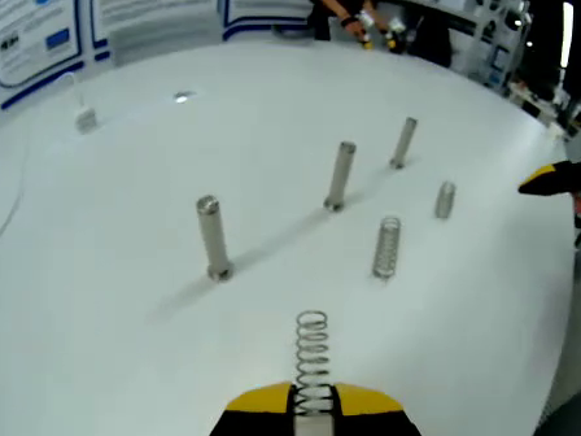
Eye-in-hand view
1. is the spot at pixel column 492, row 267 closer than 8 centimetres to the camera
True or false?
false
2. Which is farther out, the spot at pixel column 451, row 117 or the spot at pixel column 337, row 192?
spot at pixel column 451, row 117
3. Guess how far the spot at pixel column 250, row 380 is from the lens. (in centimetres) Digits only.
12.4
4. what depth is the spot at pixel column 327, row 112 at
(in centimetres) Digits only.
38.3
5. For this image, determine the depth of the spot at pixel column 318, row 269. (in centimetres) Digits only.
18.0
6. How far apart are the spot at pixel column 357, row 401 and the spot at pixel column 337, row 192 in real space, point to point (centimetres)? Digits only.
15.8
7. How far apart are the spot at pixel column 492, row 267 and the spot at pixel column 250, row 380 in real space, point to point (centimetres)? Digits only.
21.5
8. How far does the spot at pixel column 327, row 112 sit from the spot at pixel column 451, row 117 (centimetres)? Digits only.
30.7
